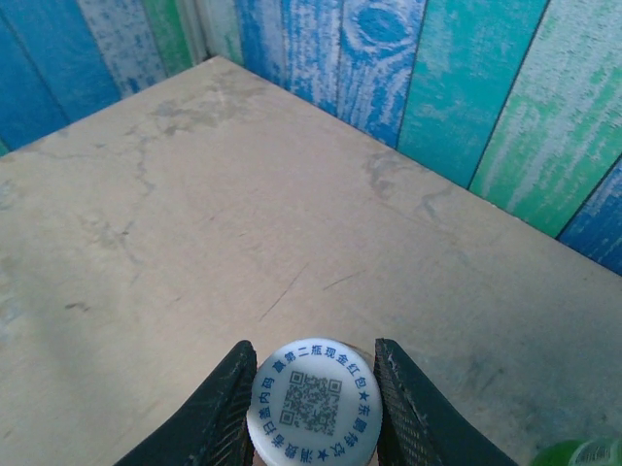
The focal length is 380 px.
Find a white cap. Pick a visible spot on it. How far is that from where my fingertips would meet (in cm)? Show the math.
Where the fingertips would meet: at (317, 360), depth ≈ 9.6 cm
White cap: at (316, 405), depth ≈ 8.1 cm
Forward = object depth - fingertip depth = 8.1 - 9.6 = -1.5 cm
Right of the fingertips ≈ 0.0 cm
Down from the fingertips ≈ 0.5 cm
Distance = √(forward² + right² + down²) = √((-1.5)² + 0.0² + 0.5²) = 1.6 cm
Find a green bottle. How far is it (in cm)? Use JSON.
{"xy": [601, 451], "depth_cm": 17.8}
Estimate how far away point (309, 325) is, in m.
0.30
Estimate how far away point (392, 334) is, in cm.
29.0
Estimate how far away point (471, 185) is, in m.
0.40
